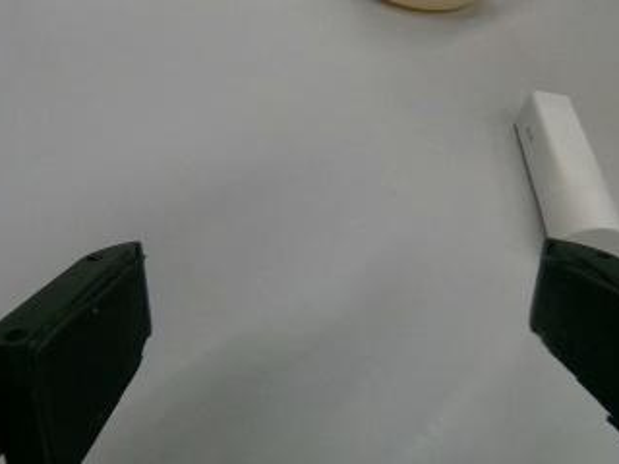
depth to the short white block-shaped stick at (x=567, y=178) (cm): 16.8
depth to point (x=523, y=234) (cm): 17.5
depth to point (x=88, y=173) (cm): 16.9
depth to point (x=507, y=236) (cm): 17.4
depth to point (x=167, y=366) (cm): 12.7
